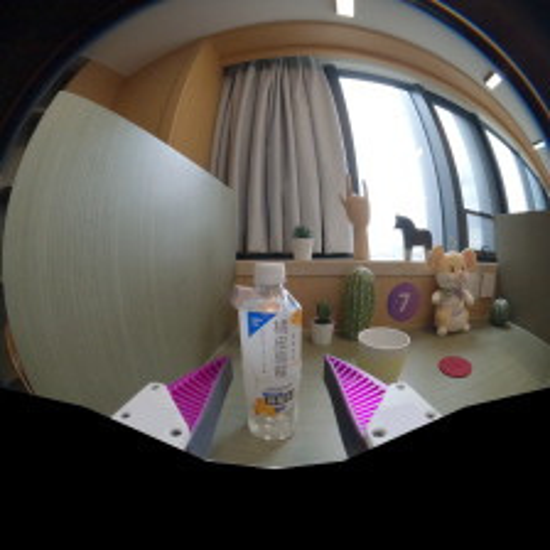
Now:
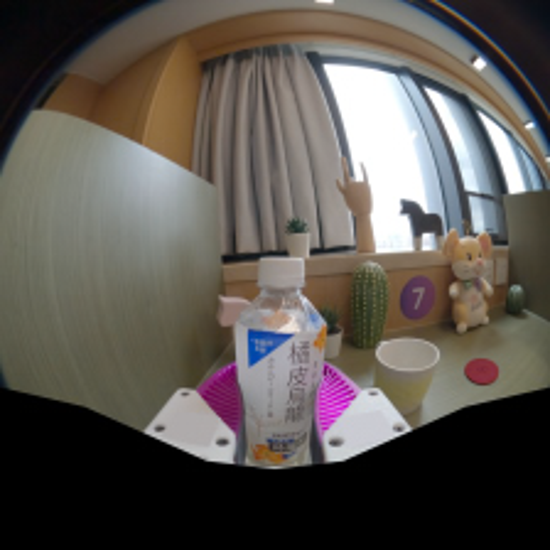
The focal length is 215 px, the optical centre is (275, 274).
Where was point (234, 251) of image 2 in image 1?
[244, 250]
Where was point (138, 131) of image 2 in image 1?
[165, 130]
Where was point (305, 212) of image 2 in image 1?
[311, 220]
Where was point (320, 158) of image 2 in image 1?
[328, 171]
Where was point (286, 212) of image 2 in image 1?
[293, 219]
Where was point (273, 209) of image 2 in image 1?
[282, 215]
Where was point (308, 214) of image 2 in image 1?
[313, 222]
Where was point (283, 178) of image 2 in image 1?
[293, 187]
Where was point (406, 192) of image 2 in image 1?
[407, 207]
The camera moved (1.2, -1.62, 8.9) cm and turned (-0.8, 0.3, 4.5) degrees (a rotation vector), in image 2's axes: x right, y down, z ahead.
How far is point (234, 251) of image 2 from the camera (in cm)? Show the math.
Match in image 1: (244, 250)
Lens distortion: small
Without the rotation = (244, 250) rotated by (0.8, -0.3, -4.5) degrees = (241, 249)
Shift in x = 241 - 234 = 7 px, too small to triangulate
Depth ≈ 75.6 cm
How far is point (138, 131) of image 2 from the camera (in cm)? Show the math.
Match in image 1: (165, 130)
Lens distortion: too large to triangulate
Depth ≈ 50.6 cm
